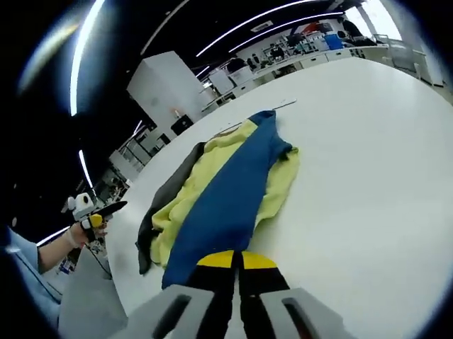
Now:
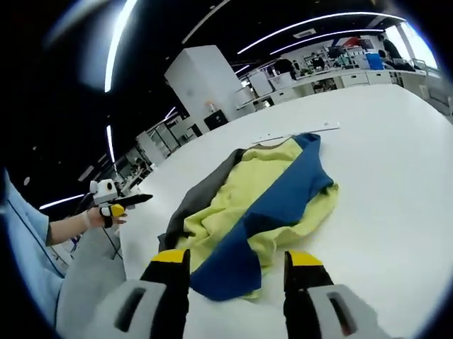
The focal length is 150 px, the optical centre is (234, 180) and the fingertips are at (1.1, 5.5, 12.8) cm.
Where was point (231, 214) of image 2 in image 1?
[191, 199]
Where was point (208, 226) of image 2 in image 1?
[172, 217]
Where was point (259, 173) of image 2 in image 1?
[218, 158]
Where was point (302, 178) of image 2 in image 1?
[258, 150]
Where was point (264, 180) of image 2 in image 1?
[223, 163]
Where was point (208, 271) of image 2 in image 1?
[174, 262]
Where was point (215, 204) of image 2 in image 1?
[180, 196]
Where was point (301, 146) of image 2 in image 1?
[256, 123]
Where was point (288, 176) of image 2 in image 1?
[243, 151]
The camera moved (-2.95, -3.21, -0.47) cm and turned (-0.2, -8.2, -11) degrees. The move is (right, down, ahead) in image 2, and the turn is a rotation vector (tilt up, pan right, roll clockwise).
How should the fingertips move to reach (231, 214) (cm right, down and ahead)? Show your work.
Match in image 1: (191, 199)
Lens distortion: small
Corrected for the turn = (191, 199) rotated by (0.2, 8.2, 11) degrees = (211, 192)
Disparity in y = 192 − 214 = -22 px
Pixels from centre = 192 − 180 = 12 px
Depth = (focal length × move down − pixels from centre × move ahead) / disparity = (150 × (-3.21) − 12 × (-0.47)) / (-22) = (-481.5 − (-5.64)) / (-22) = -475.86 / (-22) = 21.6 cm
Right of the camera = (x − centre x) × depth / focal length = (231 − 234) × 21.6 / 150 = -0.4 cm
Down from the camera = (y − centre y) × depth / focal length = (214 − 180) × 21.6 / 150 = 4.9 cm
Offset = (right, down, depth) − fingertips = (-0.4, 4.9, 21.6) − (1.1, 5.5, 12.8) = (-1.5, -0.6, 8.8) cm
Between the fingers? no
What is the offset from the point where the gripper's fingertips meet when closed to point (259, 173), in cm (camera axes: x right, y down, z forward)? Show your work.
Match in image 1: (218, 158)
Lens distortion: small
Corrected for the turn = (218, 158) rotated by (0.2, 8.2, 11) degrees = (244, 157)
Disparity in y = 157 − 173 = -16 px
Pixels from centre = 157 − 180 = -23 px
Depth = (focal length × move down − pixels from centre × move ahead) / disparity = (150 × (-3.21) − (-23) × (-0.47)) / (-16) = (-481.5 − 10.81) / (-16) = -492.31 / (-16) = 30.8 cm
Right of the camera ≈ 5.0 cm
Down from the camera ≈ -1.6 cm
Offset = (right, down, depth) − fingertips = (5.0, -1.6, 30.8) − (1.1, 5.5, 12.8) = (3.9, -7.1, 18.0) cm
Between the fingers? no
